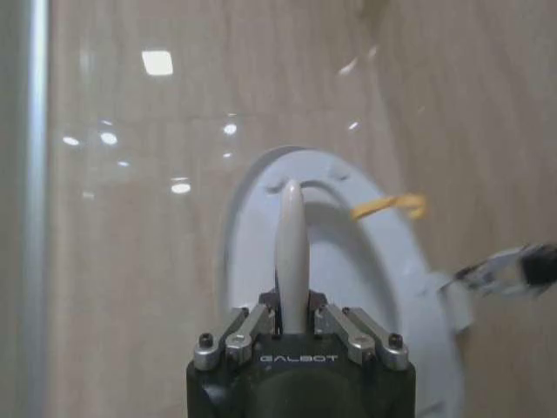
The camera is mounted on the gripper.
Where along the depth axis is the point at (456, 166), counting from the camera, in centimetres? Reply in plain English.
The range from the camera to the point at (456, 166) is 76.4 centimetres.

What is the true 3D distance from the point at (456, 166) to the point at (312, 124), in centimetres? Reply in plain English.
The segment joining the point at (456, 166) and the point at (312, 124) has a length of 40.9 centimetres.

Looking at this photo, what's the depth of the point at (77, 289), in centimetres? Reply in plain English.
The point at (77, 289) lies at roughly 60.5 centimetres from the camera.

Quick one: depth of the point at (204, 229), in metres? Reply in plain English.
Relative to the camera, the point at (204, 229) sits at a depth of 0.691 metres.

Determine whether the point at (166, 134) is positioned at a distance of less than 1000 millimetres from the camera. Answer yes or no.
Yes.

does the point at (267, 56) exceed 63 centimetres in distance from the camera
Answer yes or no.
Yes.

